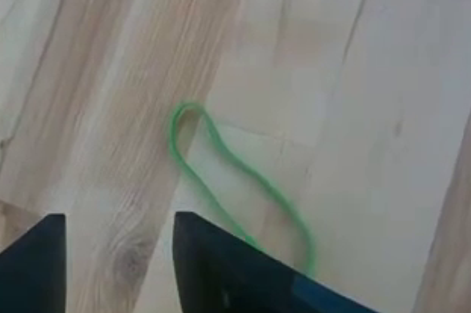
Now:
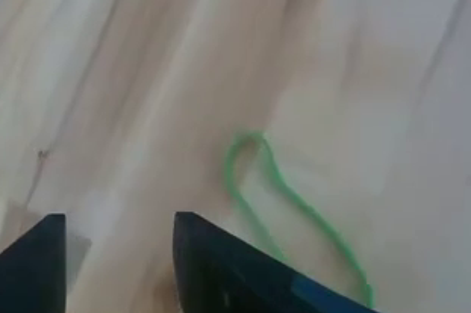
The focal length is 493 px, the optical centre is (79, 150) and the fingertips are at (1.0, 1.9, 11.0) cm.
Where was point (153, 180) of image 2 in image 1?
[107, 158]
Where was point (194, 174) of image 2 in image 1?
[143, 148]
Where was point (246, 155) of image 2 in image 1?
[189, 125]
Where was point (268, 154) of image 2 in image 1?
[209, 123]
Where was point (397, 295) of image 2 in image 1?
[339, 248]
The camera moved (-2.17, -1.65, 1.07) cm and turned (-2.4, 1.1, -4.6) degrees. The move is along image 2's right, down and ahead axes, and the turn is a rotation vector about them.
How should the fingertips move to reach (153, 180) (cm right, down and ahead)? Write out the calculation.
Same point in image 1: (107, 158)
Lens distortion: small
With the camera's turn undone = (107, 158) rotated by (2.4, -1.1, 4.6) degrees = (98, 139)
Disparity in x = 98 - 153 = -55 px
Pixels from centre = 98 - 79 = 19 px
Depth = (focal length * move right - pixels from centre * move ahead) / disparity = (493 * (-2.17) - 19 * 1.07) / (-55) = (-1069.81 - 20.33) / (-55) = -1090.14 / (-55) = 19.8 cm
Right of the camera = (x - centre x) * depth / focal length = (153 - 79) * 19.8 / 493 = 3.0 cm
Down from the camera = (y - centre y) * depth / focal length = (180 - 150) * 19.8 / 493 = 1.2 cm
From the fingertips = (right, down, depth) - fingertips = (3.0, 1.2, 19.8) - (1.0, 1.9, 11.0) = (2.0, -0.7, 8.8) cm
Is that point where the fingertips would close? no
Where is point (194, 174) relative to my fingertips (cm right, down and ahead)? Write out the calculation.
Same point in image 1: (143, 148)
Lens distortion: small
With the camera's turn undone = (143, 148) rotated by (2.4, -1.1, 4.6) degrees = (134, 132)
Disparity in x = 134 - 194 = -60 px
Pixels from centre = 134 - 79 = 55 px
Depth = (focal length * move right - pixels from centre * move ahead) / disparity = (493 * (-2.17) - 55 * 1.07) / (-60) = (-1069.81 - 58.85) / (-60) = -1128.66 / (-60) = 18.8 cm
Right of the camera = (x - centre x) * depth / focal length = (194 - 79) * 18.8 / 493 = 4.4 cm
Down from the camera = (y - centre y) * depth / focal length = (174 - 150) * 18.8 / 493 = 0.9 cm
From the fingertips = (right, down, depth) - fingertips = (4.4, 0.9, 18.8) - (1.0, 1.9, 11.0) = (3.4, -1.0, 7.8) cm
Is that point where the fingertips would close? no
